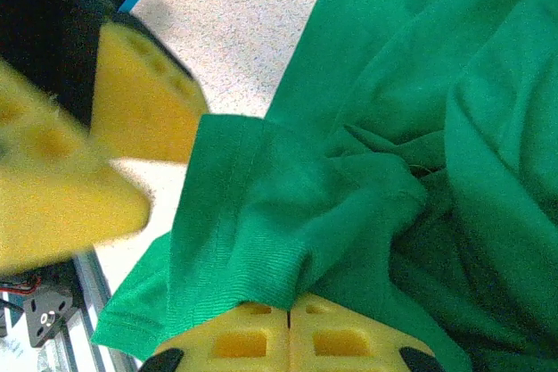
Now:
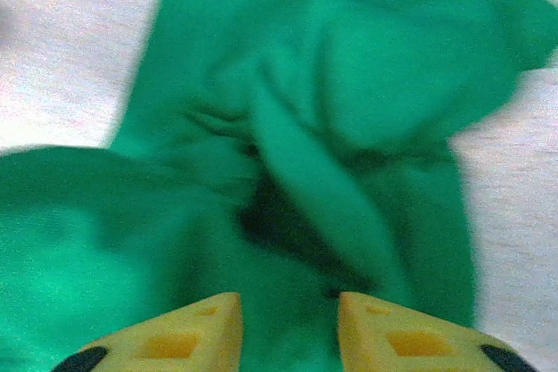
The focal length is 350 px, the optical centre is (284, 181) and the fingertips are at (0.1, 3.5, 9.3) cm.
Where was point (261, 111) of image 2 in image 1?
[454, 136]
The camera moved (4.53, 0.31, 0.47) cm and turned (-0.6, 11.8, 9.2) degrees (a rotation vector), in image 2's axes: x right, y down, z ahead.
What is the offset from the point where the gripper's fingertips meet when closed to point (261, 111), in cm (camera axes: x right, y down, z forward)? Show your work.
In image 1: (454, 136)
Lens distortion: small
With the camera's turn undone = (454, 136) rotated by (0.6, -11.8, -9.2) degrees = (364, 116)
Parallax in x = 364 - 261 = 103 px
Pixels from centre = 364 - 284 = 80 px
Depth = (focal length * move right - pixels from centre * move ahead) / parallax = (350 * 4.53 - 80 * 0.47) / 103 = (1585.5 - 37.6) / 103 = 1547.9 / 103 = 15.0 cm
Right of the camera = (x - centre x) * depth / focal length = (261 - 284) * 15.0 / 350 = -1.0 cm
Down from the camera = (y - centre y) * depth / focal length = (111 - 181) * 15.0 / 350 = -3.0 cm
From the fingertips = (right, down, depth) - fingertips = (-1.0, -3.0, 15.0) - (0.1, 3.5, 9.3) = (-1.1, -6.5, 5.7) cm
Between the fingers? no
